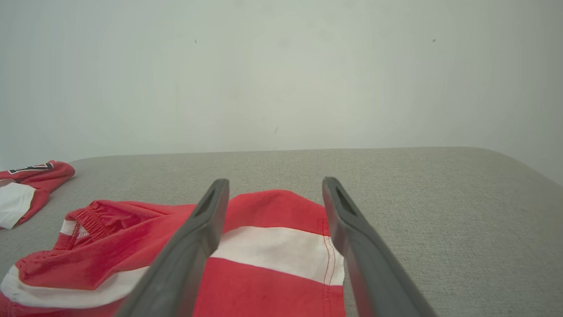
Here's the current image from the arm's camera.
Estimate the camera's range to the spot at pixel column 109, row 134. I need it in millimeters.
The depth is 761 millimeters.
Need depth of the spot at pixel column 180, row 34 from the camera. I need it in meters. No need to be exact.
Estimated at 0.62 meters.
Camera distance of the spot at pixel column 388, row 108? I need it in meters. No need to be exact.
0.60 meters or so.
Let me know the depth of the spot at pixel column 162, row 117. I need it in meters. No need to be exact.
Roughly 0.71 meters.
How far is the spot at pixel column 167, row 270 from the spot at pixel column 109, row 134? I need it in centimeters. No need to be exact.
Just about 88 centimeters.
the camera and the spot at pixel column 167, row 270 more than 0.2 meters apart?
nope
